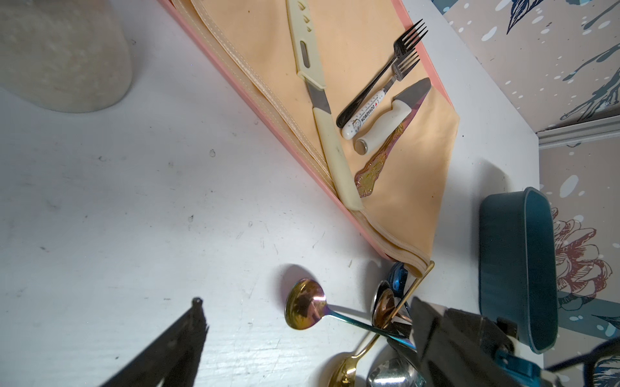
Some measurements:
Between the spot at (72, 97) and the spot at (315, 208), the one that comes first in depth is the spot at (72, 97).
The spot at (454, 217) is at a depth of 35.3 centimetres.
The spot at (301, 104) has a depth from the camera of 20.5 centimetres.
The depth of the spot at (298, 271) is 19.9 centimetres.
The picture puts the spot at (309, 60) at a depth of 21.0 centimetres.
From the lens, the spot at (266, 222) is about 18.7 centimetres away.
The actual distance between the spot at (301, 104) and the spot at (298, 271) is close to 14.6 centimetres.
